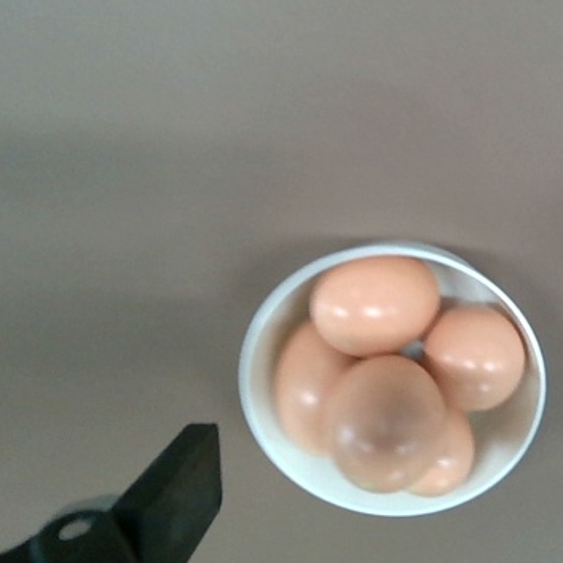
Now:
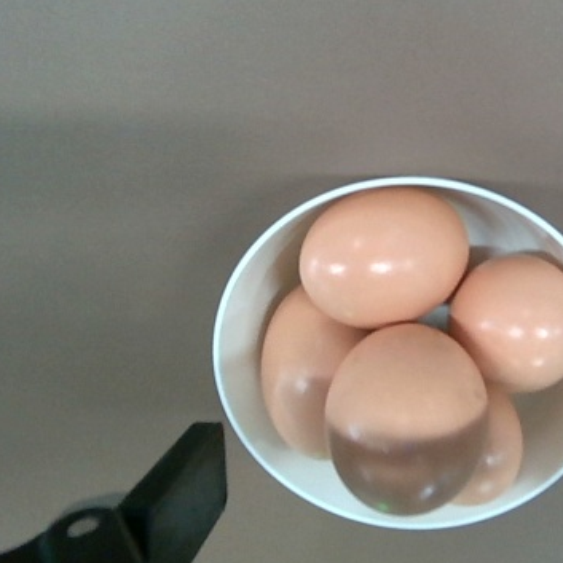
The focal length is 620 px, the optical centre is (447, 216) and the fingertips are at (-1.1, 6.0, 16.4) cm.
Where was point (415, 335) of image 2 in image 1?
[395, 365]
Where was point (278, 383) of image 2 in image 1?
[289, 393]
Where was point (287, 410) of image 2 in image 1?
[294, 415]
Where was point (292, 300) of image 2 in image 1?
[303, 329]
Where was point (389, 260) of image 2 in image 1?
[379, 307]
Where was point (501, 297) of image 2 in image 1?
[461, 338]
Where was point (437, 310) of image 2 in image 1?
[413, 345]
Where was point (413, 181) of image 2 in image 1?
[401, 250]
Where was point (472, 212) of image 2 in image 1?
[445, 272]
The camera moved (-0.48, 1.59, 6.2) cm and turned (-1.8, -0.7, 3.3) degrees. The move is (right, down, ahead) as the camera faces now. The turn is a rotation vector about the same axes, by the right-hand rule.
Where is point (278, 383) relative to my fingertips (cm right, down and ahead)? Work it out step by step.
In image 1: (289, 393)
Lens distortion: small
Without the rotation = (289, 393) rotated by (1.8, 0.7, -3.3) degrees = (308, 380)
Parallax in x = 308 − 278 = 30 px
Pixels from centre = 308 − 447 = -139 px
Depth = (focal length × move right − pixels from centre × move ahead) / parallax = (620 × (-0.48) − (-139) × 6.2) / 30 = (-297.6 − (-861.8)) / 30 = 564.2 / 30 = 18.8 cm
Right of the camera = (x − centre x) × depth / focal length = (278 − 447) × 18.8 / 620 = -5.1 cm
Down from the camera = (y − centre y) × depth / focal length = (383 − 216) × 18.8 / 620 = 5.1 cm
Offset = (right, down, depth) − fingertips = (-5.1, 5.1, 18.8) − (-1.1, 6.0, 16.4) = (-4.0, -0.9, 2.4) cm
Between the fingers? no
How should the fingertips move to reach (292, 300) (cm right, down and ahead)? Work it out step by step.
In image 1: (303, 329)
Lens distortion: small
Without the rotation = (303, 329) rotated by (1.8, 0.7, -3.3) degrees = (318, 317)
Parallax in x = 318 − 292 = 26 px
Pixels from centre = 318 − 447 = -129 px
Depth = (focal length × move right − pixels from centre × move ahead) / parallax = (620 × (-0.48) − (-129) × 6.2) / 26 = (-297.6 − (-799.8)) / 26 = 502.2 / 26 = 19.3 cm
Right of the camera = (x − centre x) × depth / focal length = (292 − 447) × 19.3 / 620 = -4.8 cm
Down from the camera = (y − centre y) × depth / focal length = (300 − 216) × 19.3 / 620 = 2.6 cm
Offset = (right, down, depth) − fingertips = (-4.8, 2.6, 19.3) − (-1.1, 6.0, 16.4) = (-3.7, -3.4, 2.9) cm
Between the fingers? no
